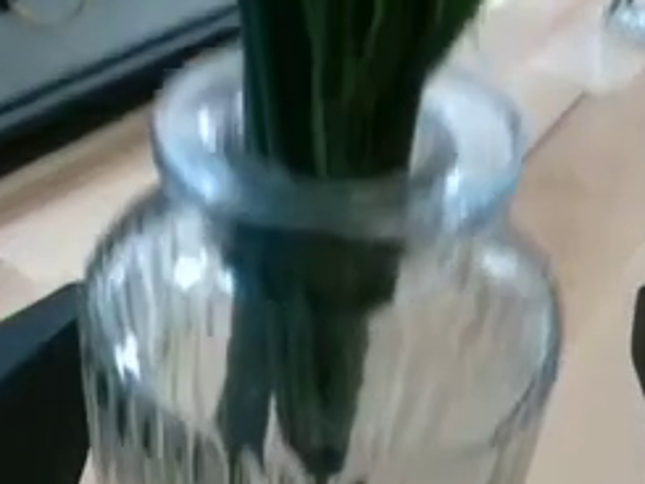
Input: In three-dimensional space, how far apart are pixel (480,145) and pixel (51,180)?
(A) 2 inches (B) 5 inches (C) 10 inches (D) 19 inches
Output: C
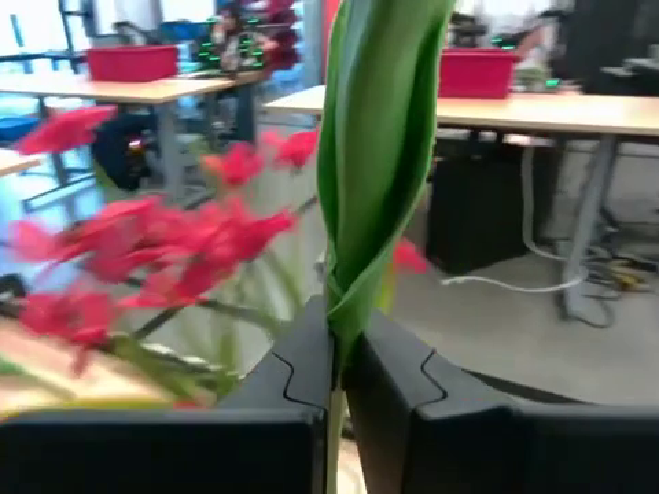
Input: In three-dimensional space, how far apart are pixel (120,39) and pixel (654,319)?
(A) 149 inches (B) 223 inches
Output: A
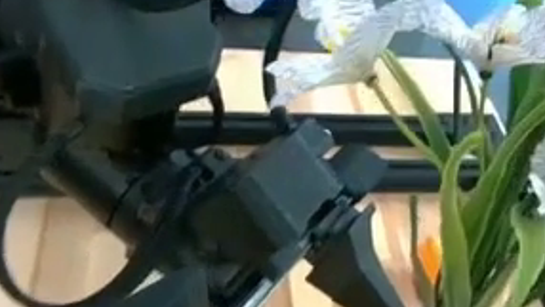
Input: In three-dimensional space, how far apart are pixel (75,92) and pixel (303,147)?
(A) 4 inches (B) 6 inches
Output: A
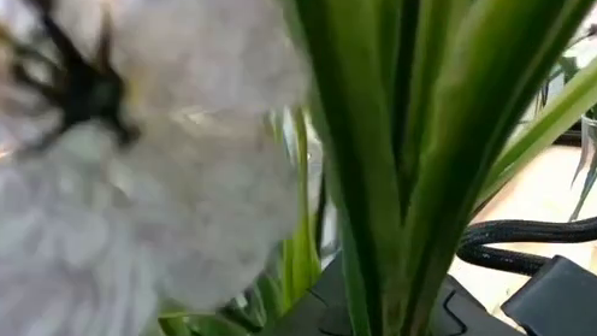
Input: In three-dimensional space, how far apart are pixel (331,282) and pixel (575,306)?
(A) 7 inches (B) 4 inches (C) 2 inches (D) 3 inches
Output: B
